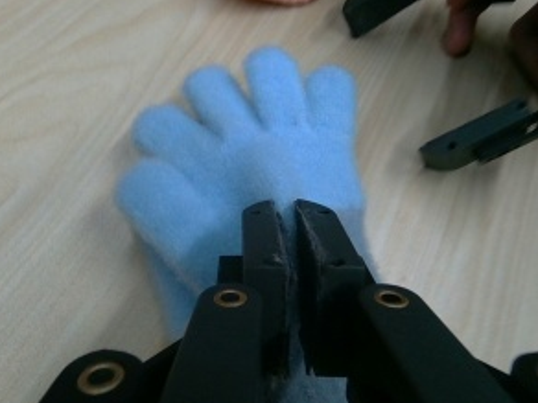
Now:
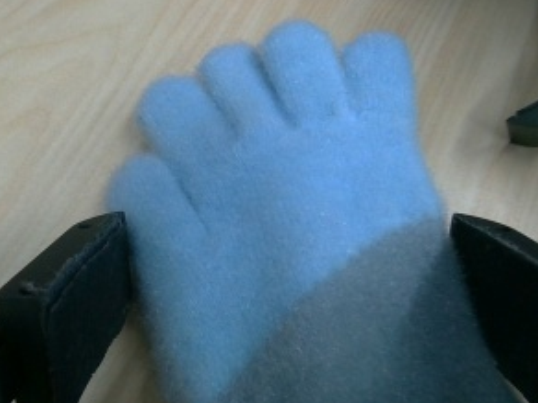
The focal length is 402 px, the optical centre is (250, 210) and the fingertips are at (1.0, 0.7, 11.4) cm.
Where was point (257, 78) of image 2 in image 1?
[238, 93]
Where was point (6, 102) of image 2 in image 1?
[43, 113]
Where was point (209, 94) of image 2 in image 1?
[194, 115]
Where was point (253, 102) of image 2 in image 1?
[233, 112]
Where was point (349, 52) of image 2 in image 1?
[311, 79]
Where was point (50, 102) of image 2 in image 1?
[79, 115]
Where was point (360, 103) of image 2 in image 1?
[315, 119]
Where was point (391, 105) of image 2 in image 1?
[338, 124]
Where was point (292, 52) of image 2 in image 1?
[268, 72]
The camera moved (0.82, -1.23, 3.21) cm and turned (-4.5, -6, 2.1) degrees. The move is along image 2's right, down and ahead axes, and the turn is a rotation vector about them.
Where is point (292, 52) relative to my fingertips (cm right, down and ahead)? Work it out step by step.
Match in image 1: (268, 72)
Lens distortion: too large to triangulate
Depth by eye ≈ 9.7 cm
Right of the camera = (x − centre x) × depth ÷ focal length = (292 − 250) × 9.7 ÷ 402 = 1.0 cm
Down from the camera = (y − centre y) × depth ÷ focal length = (52 − 210) × 9.7 ÷ 402 = -3.8 cm
From the fingertips = (right, down, depth) − fingertips = (1.0, -3.8, 9.7) − (1.0, 0.7, 11.4) = (0.0, -4.5, -1.7) cm
Between the fingers? no
